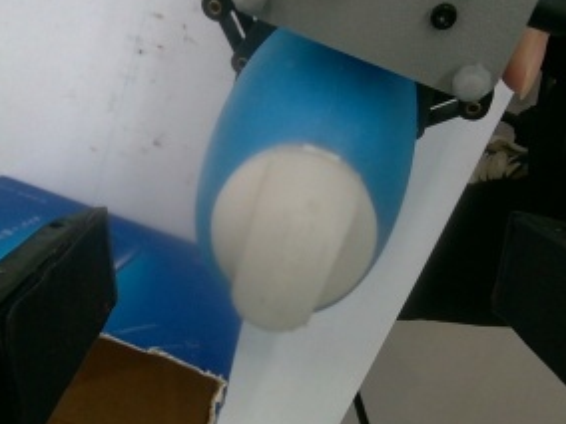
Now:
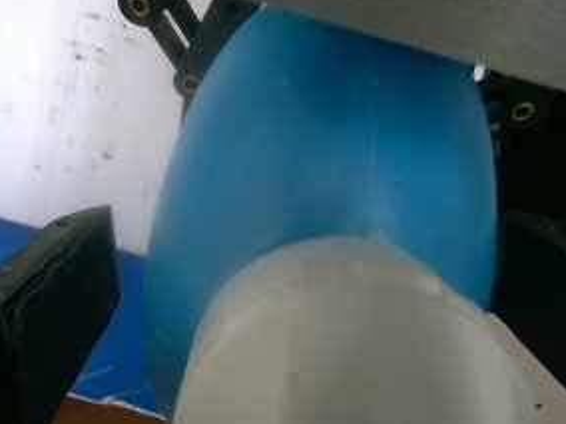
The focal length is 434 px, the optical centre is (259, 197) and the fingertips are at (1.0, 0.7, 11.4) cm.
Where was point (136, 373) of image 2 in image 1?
[176, 332]
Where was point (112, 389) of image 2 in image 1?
[156, 341]
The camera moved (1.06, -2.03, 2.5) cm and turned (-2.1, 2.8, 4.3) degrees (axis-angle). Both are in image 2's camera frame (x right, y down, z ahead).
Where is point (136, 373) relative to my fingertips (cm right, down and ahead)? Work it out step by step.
Same point in image 1: (176, 332)
Lens distortion: small
Without the rotation = (176, 332) rotated by (2.1, -2.8, -4.3) degrees = (165, 323)
Parallax in y = 323 − 373 = -50 px
Pixels from centre = 323 − 197 = 126 px
Depth = (focal length × move down − pixels from centre × move ahead) / parallax = (434 × (-2.03) − 126 × 2.5) / (-50) = (-881.02 − 315) / (-50) = -1196.02 / (-50) = 23.9 cm
Right of the camera = (x − centre x) × depth / focal length = (136 − 259) × 23.9 / 434 = -6.8 cm
Down from the camera = (y − centre y) × depth / focal length = (373 − 197) × 23.9 / 434 = 9.7 cm
From the fingertips = (right, down, depth) − fingertips = (-6.8, 9.7, 23.9) − (1.0, 0.7, 11.4) = (-7.8, 9.0, 12.5) cm
Between the fingers? no
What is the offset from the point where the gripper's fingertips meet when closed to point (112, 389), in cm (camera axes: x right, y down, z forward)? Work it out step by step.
Same point in image 1: (156, 341)
Lens distortion: small
Without the rotation = (156, 341) rotated by (2.1, -2.8, -4.3) degrees = (145, 333)
Parallax in y = 333 − 389 = -56 px
Pixels from centre = 333 − 197 = 136 px
Depth = (focal length × move down − pixels from centre × move ahead) / parallax = (434 × (-2.03) − 136 × 2.5) / (-56) = (-881.02 − 340) / (-56) = -1221.02 / (-56) = 21.8 cm
Right of the camera = (x − centre x) × depth / focal length = (112 − 259) × 21.8 / 434 = -7.4 cm
Down from the camera = (y − centre y) × depth / focal length = (389 − 197) × 21.8 / 434 = 9.6 cm
From the fingertips = (right, down, depth) − fingertips = (-7.4, 9.6, 21.8) − (1.0, 0.7, 11.4) = (-8.4, 8.9, 10.4) cm
Between the fingers? no
